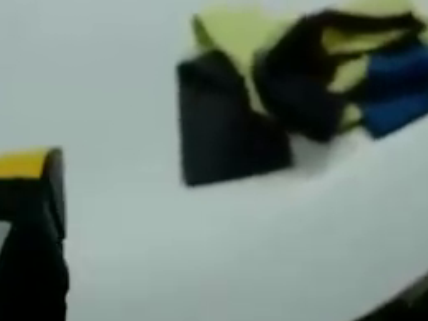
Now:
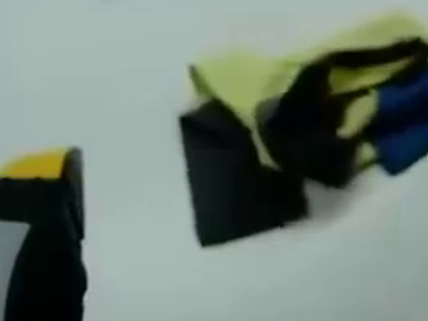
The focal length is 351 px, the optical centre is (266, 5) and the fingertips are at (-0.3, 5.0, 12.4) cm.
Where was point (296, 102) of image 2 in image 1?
[289, 54]
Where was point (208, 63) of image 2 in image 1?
[211, 13]
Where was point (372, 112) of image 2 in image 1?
[362, 76]
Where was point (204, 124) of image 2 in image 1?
[201, 70]
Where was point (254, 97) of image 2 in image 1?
[251, 46]
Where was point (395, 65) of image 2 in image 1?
[387, 35]
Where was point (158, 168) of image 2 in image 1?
[153, 115]
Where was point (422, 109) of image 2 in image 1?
[409, 80]
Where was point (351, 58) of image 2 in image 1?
[346, 22]
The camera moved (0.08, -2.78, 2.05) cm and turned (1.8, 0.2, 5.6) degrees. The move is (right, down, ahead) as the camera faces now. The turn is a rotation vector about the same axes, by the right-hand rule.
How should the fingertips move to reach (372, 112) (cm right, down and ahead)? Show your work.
Same point in image 1: (362, 76)
Lens distortion: too large to triangulate
Estimated depth ~ 27.7 cm
Right of the camera ~ 9.0 cm
Down from the camera ~ 9.1 cm
From the fingertips = (right, down, depth) - fingertips = (9.0, 9.1, 27.7) - (-0.3, 5.0, 12.4) = (9.3, 4.1, 15.3) cm
Would the fingertips close on that exact spot? no
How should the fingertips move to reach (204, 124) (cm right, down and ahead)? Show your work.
Same point in image 1: (201, 70)
Lens distortion: too large to triangulate
Estimated depth ~ 30.2 cm
Right of the camera ~ -5.6 cm
Down from the camera ~ 10.8 cm
From the fingertips = (right, down, depth) - fingertips = (-5.6, 10.8, 30.2) - (-0.3, 5.0, 12.4) = (-5.3, 5.8, 17.8) cm
Would the fingertips close on that exact spot? no
